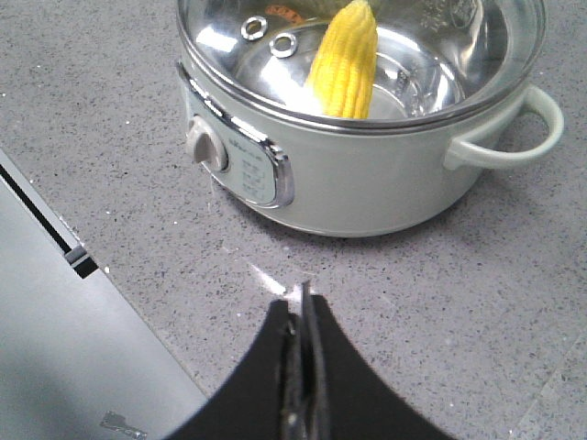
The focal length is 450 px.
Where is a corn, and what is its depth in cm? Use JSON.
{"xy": [346, 60], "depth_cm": 32.9}
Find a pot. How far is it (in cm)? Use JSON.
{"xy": [367, 165], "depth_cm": 25.7}
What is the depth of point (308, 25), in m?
0.399
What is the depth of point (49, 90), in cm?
44.1
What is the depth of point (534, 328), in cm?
31.9
